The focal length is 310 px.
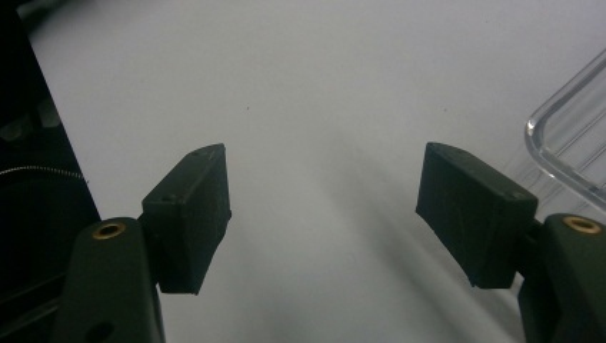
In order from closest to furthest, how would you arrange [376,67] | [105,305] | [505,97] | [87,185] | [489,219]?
[105,305] → [489,219] → [505,97] → [376,67] → [87,185]

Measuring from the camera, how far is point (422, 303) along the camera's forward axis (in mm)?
127

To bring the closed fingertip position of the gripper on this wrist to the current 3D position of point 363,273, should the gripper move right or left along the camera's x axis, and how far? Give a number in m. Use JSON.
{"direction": "right", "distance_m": 0.018}

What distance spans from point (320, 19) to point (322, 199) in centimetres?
12.5

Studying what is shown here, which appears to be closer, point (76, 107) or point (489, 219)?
point (489, 219)

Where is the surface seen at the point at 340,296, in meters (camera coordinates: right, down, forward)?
(0.017, 0.055, 0.137)

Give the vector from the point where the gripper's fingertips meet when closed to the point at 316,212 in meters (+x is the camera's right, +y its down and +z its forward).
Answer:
(-0.002, 0.014, 0.042)

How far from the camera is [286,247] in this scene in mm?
152

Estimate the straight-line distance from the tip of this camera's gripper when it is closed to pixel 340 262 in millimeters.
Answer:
47

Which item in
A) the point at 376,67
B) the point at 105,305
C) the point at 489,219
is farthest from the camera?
the point at 376,67

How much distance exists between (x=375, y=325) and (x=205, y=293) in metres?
0.083

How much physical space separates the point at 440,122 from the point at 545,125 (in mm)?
44

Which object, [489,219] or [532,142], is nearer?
[489,219]

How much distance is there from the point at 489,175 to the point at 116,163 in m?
0.211

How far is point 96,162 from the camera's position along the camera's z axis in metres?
0.209

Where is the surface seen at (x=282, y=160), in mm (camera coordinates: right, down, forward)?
(-11, -6, 171)

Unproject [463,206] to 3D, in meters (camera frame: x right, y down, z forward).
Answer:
(0.043, 0.009, 0.083)

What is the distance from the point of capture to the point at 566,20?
0.520 feet

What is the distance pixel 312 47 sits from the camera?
19.7cm

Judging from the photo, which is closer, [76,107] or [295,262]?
[295,262]

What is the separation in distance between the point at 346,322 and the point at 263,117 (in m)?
0.118

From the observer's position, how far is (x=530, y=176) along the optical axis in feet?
0.440

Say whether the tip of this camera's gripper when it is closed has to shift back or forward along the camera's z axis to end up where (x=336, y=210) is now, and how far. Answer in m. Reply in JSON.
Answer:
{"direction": "forward", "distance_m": 0.040}

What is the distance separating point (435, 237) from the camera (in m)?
0.135

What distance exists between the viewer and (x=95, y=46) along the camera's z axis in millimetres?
264

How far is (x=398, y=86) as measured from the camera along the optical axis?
0.557ft
